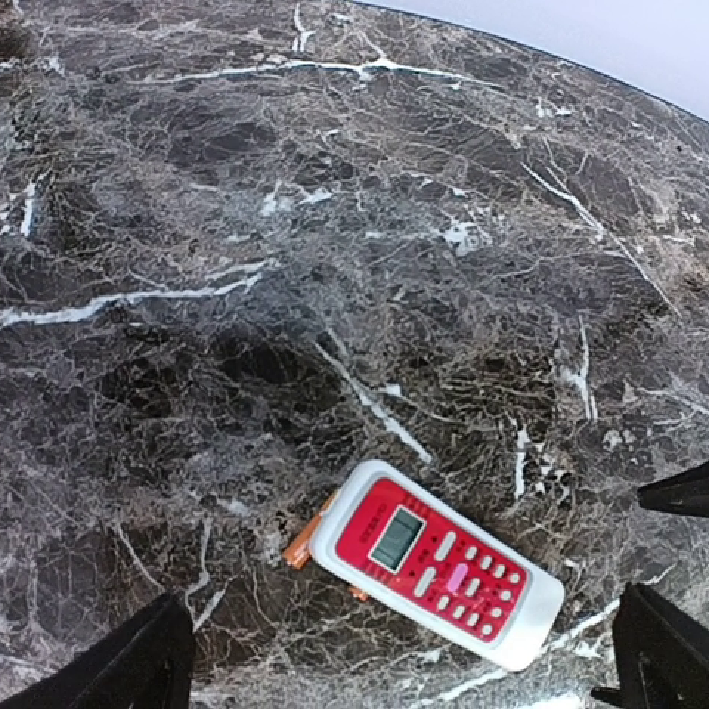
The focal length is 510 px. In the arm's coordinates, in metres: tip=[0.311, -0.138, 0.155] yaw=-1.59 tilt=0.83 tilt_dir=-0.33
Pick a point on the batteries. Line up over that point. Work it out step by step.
Batteries: at (299, 550)
Where the gripper would land: (307, 576)
Error right in the image: about -0.005 m
Error up in the image: about 0.013 m
Image right, in the arm's axes = (cos(yaw), sin(yaw)) = (cos(-1.59), sin(-1.59)) = (-0.019, -1.000)
Image up, in the arm's axes = (-sin(yaw), cos(yaw)) = (1.000, -0.019)
Move = error right * image right + error up * image up = -0.005 * (-0.019, -1.000) + 0.013 * (1.000, -0.019) = (0.013, 0.005) m
Target = tip + move = (0.311, -0.138) + (0.013, 0.005) = (0.324, -0.133) m
Distance to move = sqrt(0.013^2 + 0.005^2) = 0.014 m
Lined up before the move (within 0.02 m)? 0.014 < 0.02, so yes
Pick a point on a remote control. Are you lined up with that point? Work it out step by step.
Remote control: at (436, 562)
Where the gripper would land: (307, 576)
Error right in the image: about 0.055 m
Error up in the image: about 0.008 m
Image right, in the arm's axes = (cos(yaw), sin(yaw)) = (cos(-1.59), sin(-1.59)) = (-0.019, -1.000)
Image up, in the arm's axes = (-sin(yaw), cos(yaw)) = (1.000, -0.019)
Move = error right * image right + error up * image up = 0.055 * (-0.019, -1.000) + 0.008 * (1.000, -0.019) = (0.007, -0.055) m
Target = tip + move = (0.311, -0.138) + (0.007, -0.055) = (0.318, -0.193) m
Distance to move = sqrt(0.007^2 + (-0.055)^2) = 0.055 m
Lined up (within 0.02 m)? 0.055 >= 0.02, so no
